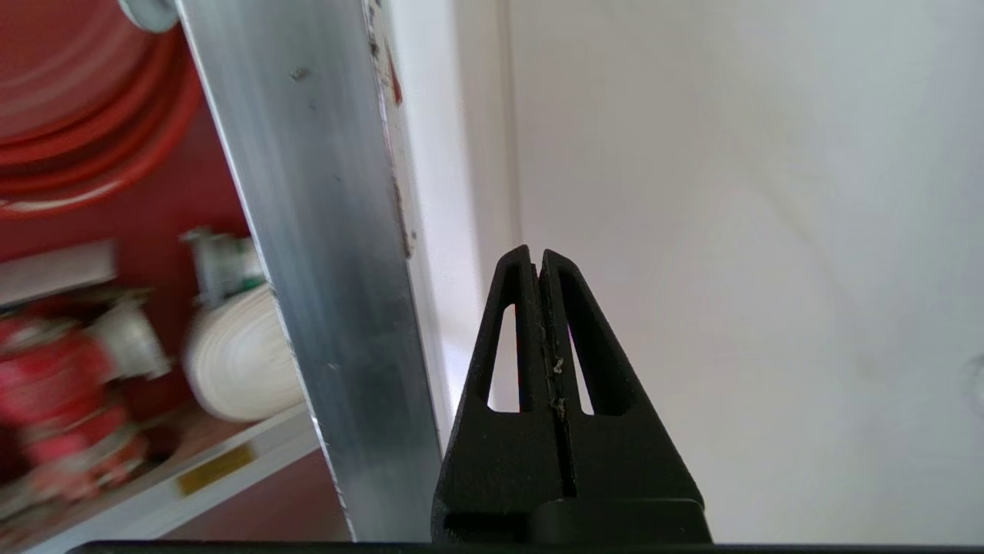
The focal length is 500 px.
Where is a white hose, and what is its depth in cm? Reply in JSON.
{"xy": [241, 368], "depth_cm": 67.3}
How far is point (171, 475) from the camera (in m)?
0.620
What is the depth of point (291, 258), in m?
0.390
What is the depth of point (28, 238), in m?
0.585
